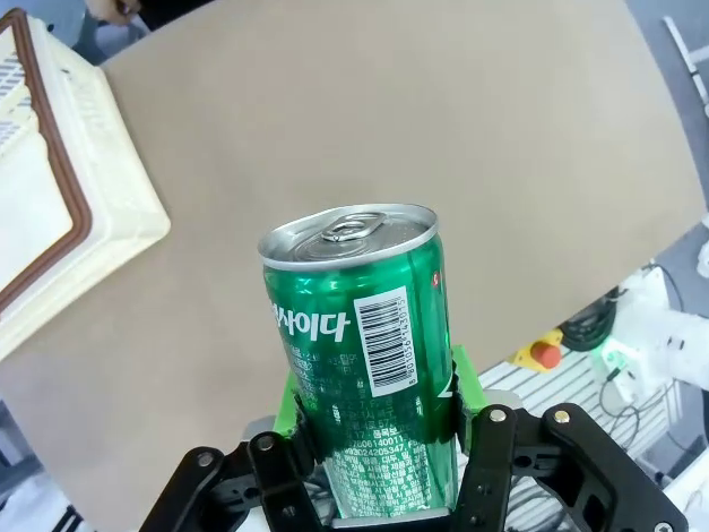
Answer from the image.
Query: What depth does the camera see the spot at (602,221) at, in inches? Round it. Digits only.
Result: 20
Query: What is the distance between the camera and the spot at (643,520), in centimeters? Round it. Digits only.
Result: 6
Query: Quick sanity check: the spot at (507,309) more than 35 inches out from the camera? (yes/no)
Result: no
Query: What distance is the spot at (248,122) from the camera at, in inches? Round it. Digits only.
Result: 18
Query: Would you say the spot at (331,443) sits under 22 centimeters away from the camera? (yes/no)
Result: yes
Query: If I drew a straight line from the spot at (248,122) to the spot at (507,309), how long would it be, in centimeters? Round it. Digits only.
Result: 40
